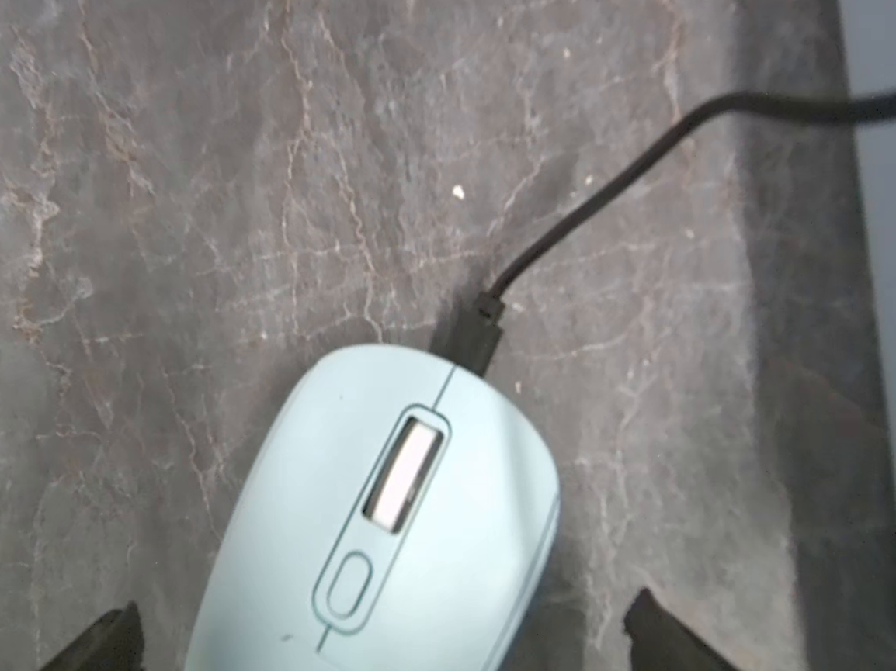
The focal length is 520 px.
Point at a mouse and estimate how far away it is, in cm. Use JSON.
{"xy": [371, 541], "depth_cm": 9.2}
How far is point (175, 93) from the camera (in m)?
0.141
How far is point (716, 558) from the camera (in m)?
0.106
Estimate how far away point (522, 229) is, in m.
0.117
